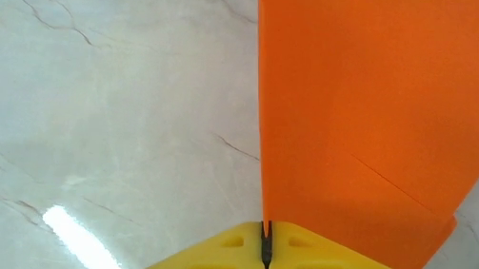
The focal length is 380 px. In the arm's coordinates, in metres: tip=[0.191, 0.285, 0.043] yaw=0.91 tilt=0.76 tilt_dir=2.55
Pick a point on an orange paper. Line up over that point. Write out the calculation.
Orange paper: pixel (400, 45)
Where the gripper would land: (275, 237)
Error right in the image ≈ 0.046 m
Error up in the image ≈ 0.065 m
Image right, in the arm's axes = (cos(yaw), sin(yaw)) = (cos(0.91), sin(0.91)) = (0.614, 0.790)
Image up, in the arm's axes = (-sin(yaw), cos(yaw)) = (-0.790, 0.614)
Move = error right × image right + error up × image up = 0.046 × (0.614, 0.790) + 0.065 × (-0.790, 0.614) = (-0.023, 0.076) m
Goal = tip + move = (0.191, 0.285) + (-0.023, 0.076) = (0.168, 0.361) m
Length of the move = √((-0.023)² + 0.076²) = 0.079 m
Lined up to begin with (within 0.02 m)? 0.079 ≥ 0.02, so no
